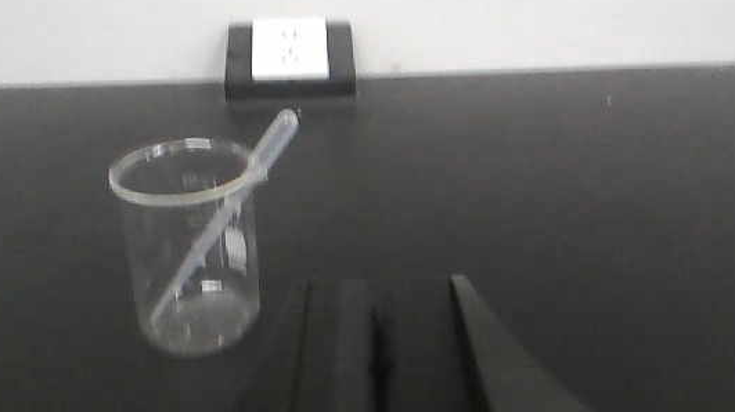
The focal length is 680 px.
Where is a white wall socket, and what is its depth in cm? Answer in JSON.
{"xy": [288, 44], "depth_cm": 79.7}
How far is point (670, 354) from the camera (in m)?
0.372
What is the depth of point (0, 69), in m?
0.823
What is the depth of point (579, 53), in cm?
87.9
